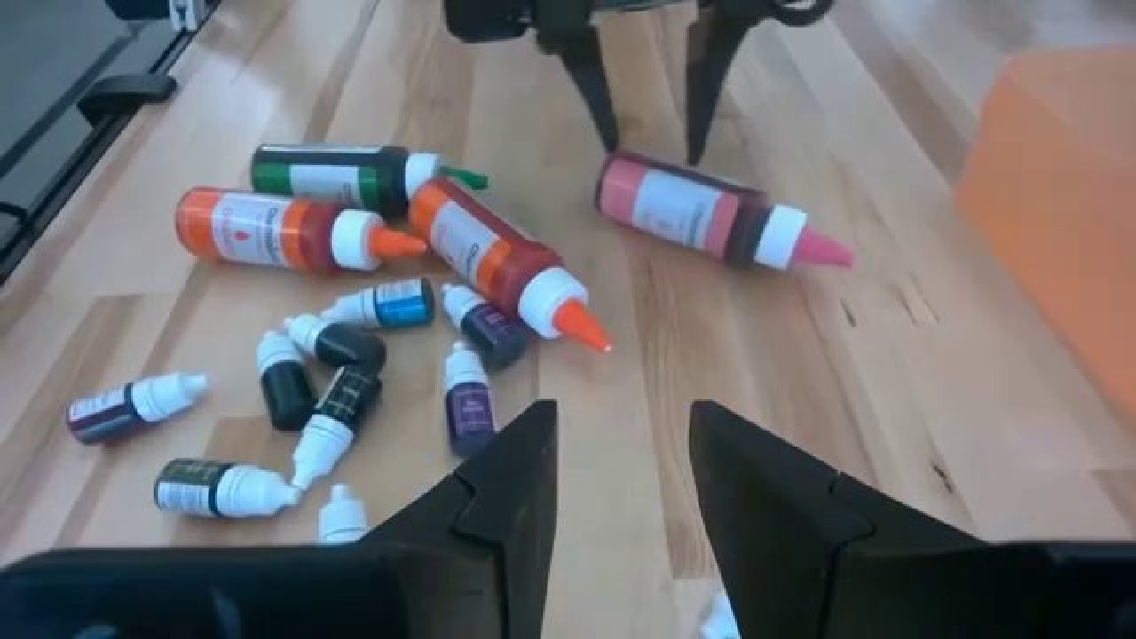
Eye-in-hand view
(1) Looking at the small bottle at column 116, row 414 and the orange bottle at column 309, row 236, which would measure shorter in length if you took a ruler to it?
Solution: the small bottle
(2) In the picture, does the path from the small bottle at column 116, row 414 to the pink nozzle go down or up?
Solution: up
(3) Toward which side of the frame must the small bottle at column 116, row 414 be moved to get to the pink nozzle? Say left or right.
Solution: right
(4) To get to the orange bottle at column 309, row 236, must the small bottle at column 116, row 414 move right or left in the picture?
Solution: right
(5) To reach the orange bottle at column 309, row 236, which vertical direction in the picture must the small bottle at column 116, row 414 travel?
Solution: up
